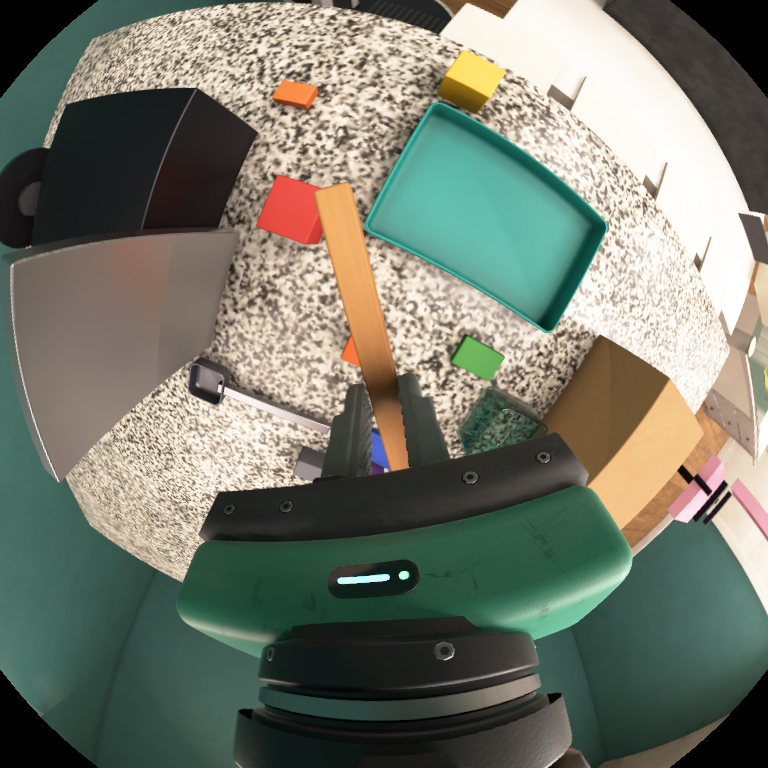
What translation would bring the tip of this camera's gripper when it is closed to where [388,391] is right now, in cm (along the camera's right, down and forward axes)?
(0.2, -0.1, -0.4)

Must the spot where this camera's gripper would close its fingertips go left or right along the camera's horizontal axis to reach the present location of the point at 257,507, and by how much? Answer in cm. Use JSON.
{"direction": "left", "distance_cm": 3.7}

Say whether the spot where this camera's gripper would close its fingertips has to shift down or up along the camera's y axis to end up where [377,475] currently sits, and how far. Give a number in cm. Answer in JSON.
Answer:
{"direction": "down", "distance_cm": 2.0}

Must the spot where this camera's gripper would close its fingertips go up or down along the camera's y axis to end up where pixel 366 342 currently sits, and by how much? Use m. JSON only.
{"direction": "up", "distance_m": 0.027}

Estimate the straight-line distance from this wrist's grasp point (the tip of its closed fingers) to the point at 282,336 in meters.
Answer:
0.186

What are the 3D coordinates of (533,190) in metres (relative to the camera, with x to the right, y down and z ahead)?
(0.155, -0.200, 0.223)

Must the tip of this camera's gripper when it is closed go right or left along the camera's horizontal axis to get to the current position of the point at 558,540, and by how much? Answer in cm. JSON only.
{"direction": "right", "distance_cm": 3.5}

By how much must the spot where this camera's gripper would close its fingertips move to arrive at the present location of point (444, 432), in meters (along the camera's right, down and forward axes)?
(0.077, 0.057, 0.197)

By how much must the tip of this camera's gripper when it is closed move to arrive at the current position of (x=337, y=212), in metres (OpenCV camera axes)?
(-0.022, -0.086, -0.047)

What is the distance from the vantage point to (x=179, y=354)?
231mm

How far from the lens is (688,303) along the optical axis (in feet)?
0.869

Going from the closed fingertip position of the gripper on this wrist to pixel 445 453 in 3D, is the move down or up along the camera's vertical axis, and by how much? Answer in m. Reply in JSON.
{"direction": "down", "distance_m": 0.019}

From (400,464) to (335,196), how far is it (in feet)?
0.532

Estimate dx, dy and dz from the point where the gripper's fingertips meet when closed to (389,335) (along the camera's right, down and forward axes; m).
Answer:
(0.006, -0.057, 0.138)

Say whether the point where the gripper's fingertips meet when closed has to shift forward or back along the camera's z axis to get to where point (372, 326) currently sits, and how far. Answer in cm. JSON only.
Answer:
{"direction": "back", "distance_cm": 2.1}

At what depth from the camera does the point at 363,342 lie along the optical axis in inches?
5.82

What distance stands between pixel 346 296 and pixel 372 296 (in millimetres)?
13

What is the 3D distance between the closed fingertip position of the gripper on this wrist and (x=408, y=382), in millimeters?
22

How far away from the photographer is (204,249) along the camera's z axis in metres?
0.196

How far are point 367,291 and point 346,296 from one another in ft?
0.035
